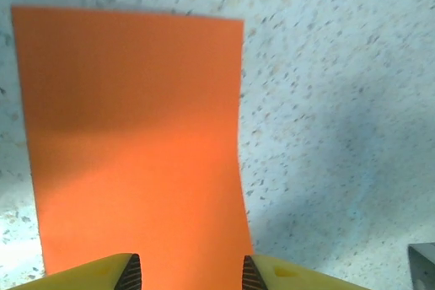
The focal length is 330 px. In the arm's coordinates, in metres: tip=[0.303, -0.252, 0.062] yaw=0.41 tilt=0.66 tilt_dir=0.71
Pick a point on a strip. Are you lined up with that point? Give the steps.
Strip: pixel (132, 150)
Spot straight below the gripper: (115, 202)
Error right in the image: about 0.009 m
Error up in the image: about 0.020 m
Image right, in the arm's axes = (cos(yaw), sin(yaw)) = (cos(0.41), sin(0.41)) = (0.917, 0.399)
Image up, in the arm's axes = (-sin(yaw), cos(yaw)) = (-0.399, 0.917)
Move = error right * image right + error up * image up = 0.009 * (0.917, 0.399) + 0.020 * (-0.399, 0.917) = (0.000, 0.022) m
Target = tip + move = (0.303, -0.252) + (0.000, 0.022) = (0.303, -0.230) m
Length of the move = sqrt(0.000^2 + 0.022^2) = 0.022 m
Lined up (within 0.02 m)? 0.022 >= 0.02, so no
